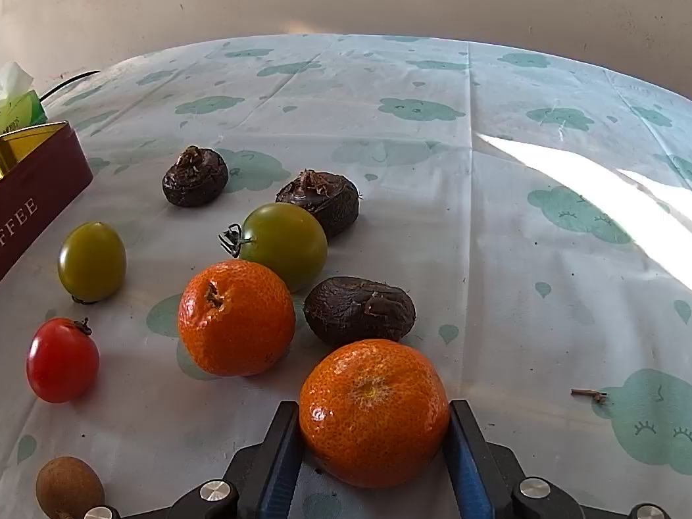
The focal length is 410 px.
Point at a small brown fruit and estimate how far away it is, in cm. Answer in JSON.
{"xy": [197, 179], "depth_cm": 19.5}
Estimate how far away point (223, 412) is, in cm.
13.1
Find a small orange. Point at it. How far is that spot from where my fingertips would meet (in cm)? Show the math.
Where the fingertips would meet: pixel (374, 421), depth: about 12.9 cm
Small orange: pixel (372, 402), depth: about 9.8 cm
Forward = object depth - fingertip depth = 9.8 - 12.9 = -3.1 cm
Right of the fingertips: about -0.1 cm
Down from the fingertips: about -1.4 cm
Straight-line distance = sqrt(forward^2 + right^2 + down^2) = sqrt((-3.1)^2 + (-0.1)^2 + (-1.4)^2) = 3.4 cm
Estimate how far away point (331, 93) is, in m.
0.304
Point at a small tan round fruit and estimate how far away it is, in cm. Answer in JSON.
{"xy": [69, 488], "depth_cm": 9.1}
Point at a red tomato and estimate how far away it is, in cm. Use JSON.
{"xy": [65, 357], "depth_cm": 11.8}
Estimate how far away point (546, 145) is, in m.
0.248
